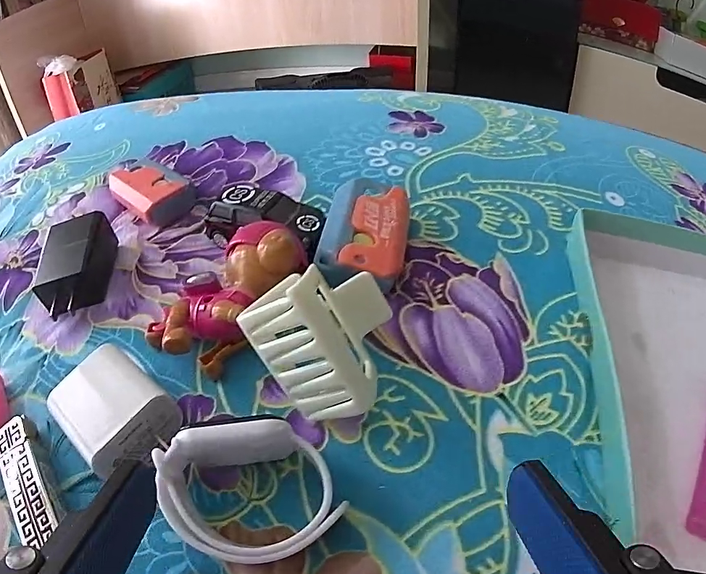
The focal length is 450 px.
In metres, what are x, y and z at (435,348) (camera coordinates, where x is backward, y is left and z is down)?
(-0.190, -0.036, 0.026)

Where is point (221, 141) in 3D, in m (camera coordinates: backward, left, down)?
(-0.331, 0.102, -0.118)

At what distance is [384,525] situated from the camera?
0.134m

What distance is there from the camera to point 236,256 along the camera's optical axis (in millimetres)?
188

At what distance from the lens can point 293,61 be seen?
4.855ft

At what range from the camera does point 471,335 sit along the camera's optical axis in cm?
19.4

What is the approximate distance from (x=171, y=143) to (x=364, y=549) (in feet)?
1.104

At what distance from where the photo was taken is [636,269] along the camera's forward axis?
219mm

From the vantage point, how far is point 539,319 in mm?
199

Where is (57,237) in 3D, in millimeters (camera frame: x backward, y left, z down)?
(-217, 170, -34)

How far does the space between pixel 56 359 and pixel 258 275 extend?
0.116 metres

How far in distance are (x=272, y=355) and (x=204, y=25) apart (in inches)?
58.74

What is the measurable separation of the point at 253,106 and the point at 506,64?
0.970 metres

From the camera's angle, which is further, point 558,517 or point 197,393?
point 197,393

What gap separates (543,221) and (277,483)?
0.683 ft

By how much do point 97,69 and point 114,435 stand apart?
4.579 feet

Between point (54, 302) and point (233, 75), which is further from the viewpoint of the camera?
point (233, 75)

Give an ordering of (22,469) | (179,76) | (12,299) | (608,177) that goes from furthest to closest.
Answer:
1. (179,76)
2. (608,177)
3. (12,299)
4. (22,469)

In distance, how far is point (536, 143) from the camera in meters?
0.309

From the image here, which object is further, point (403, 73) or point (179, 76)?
point (179, 76)

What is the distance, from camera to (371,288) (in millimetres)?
177

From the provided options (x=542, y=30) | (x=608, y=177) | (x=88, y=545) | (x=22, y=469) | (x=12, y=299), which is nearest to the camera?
(x=88, y=545)

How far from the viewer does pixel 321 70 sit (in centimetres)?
149.4
